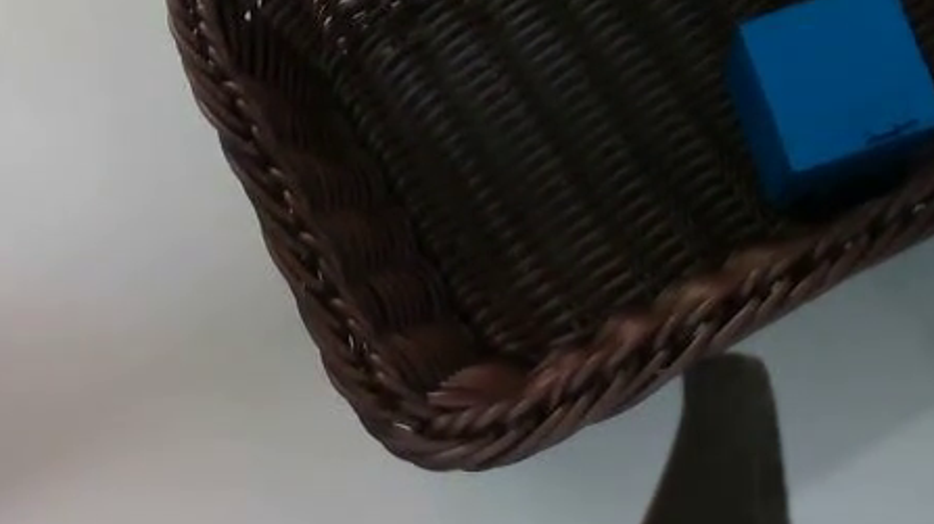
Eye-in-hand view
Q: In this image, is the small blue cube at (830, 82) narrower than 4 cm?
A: no
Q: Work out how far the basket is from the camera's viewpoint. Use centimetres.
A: 43.8 cm
